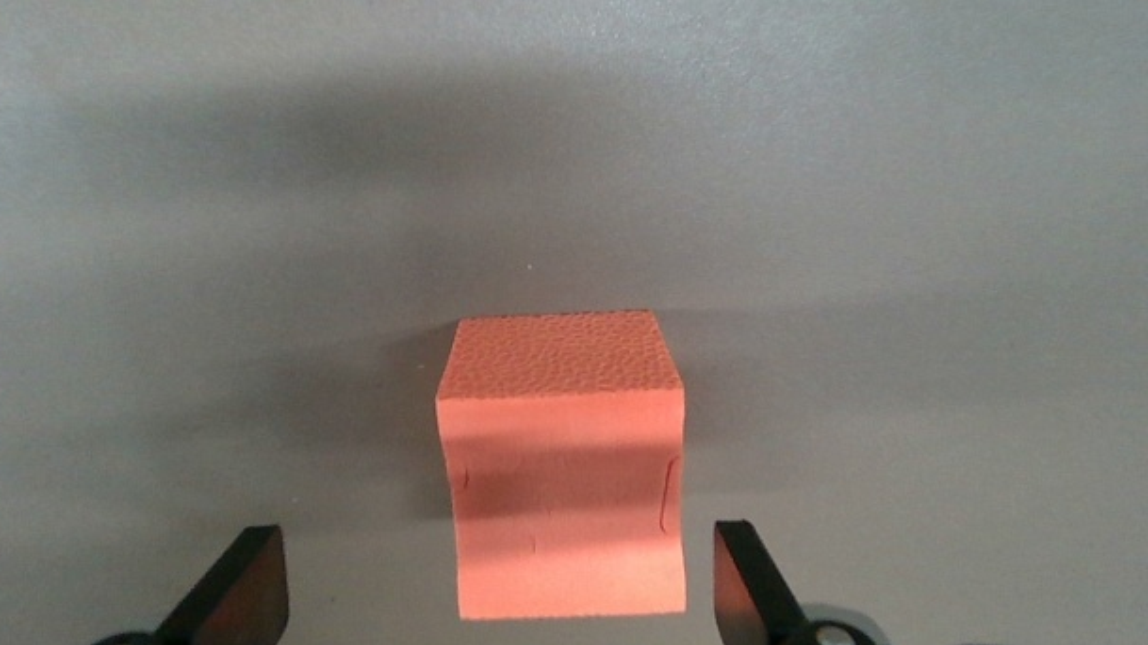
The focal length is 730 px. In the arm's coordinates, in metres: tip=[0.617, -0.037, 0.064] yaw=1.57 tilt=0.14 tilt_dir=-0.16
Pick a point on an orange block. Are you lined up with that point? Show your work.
Orange block: pixel (562, 461)
Going straight down, the gripper lands at: (507, 490)
Error right in the image ≈ 0.014 m
Error up in the image ≈ 0.009 m
Image right, in the arm's axes = (cos(yaw), sin(yaw)) = (cos(1.57), sin(1.57)) = (0.001, 1.000)
Image up, in the arm's axes = (-sin(yaw), cos(yaw)) = (-1.000, 0.001)
Move = error right · image right + error up · image up = 0.014 · (0.001, 1.000) + 0.009 · (-1.000, 0.001) = (-0.009, 0.014) m
New position = tip + move = (0.617, -0.037) + (-0.009, 0.014) = (0.608, -0.023) m
Length of the move = √((-0.009)² + 0.014²) = 0.017 m
Lined up (within 0.02 m)? 0.017 < 0.02, so yes
